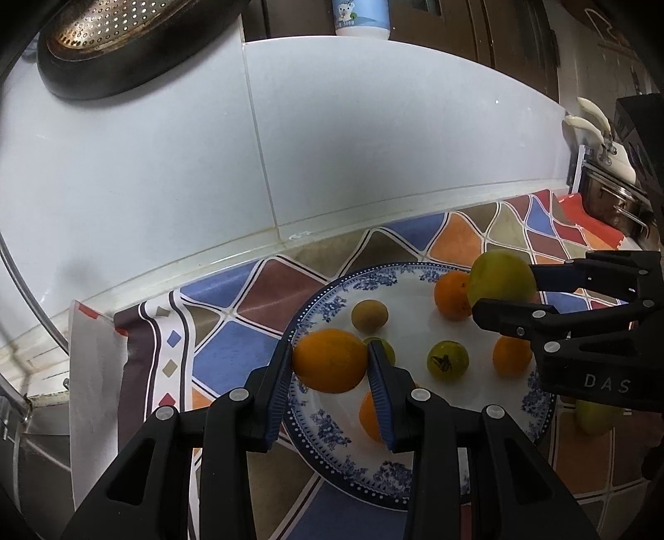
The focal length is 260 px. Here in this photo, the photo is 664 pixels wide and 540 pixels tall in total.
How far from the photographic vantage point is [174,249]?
0.217 m

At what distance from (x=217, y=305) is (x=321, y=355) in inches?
6.46

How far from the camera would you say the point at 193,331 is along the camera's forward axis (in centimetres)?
22.7

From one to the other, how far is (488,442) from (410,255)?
23.9cm

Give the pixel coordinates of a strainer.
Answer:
(125, 46)

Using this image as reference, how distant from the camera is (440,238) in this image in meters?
0.277

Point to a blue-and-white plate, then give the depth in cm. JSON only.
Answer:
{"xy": [328, 420], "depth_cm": 14.3}

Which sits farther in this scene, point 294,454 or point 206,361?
point 206,361

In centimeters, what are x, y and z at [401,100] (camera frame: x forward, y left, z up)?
(20.7, -7.5, 18.8)

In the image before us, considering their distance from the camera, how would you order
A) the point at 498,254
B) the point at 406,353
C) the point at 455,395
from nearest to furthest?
the point at 498,254 → the point at 455,395 → the point at 406,353

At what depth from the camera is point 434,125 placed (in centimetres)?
23.5

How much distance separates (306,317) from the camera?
0.689 ft

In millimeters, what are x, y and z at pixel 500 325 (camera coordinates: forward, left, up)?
(109, -88, -22)

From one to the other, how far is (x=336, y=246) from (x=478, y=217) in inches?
7.92

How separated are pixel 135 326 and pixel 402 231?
0.304 metres

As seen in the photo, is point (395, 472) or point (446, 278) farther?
point (446, 278)

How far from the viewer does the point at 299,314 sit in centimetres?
21.2

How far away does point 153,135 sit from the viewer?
0.151 meters

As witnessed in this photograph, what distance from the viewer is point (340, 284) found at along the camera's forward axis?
0.239m
